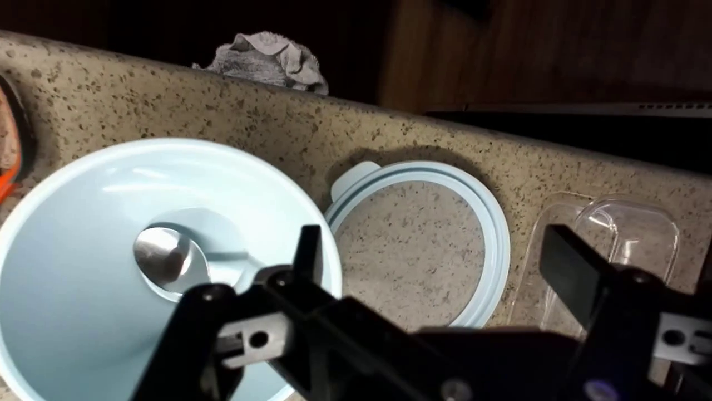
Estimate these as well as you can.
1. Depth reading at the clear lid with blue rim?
35.8 centimeters
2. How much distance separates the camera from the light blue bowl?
25.3 centimeters
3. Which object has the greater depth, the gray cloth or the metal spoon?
the gray cloth
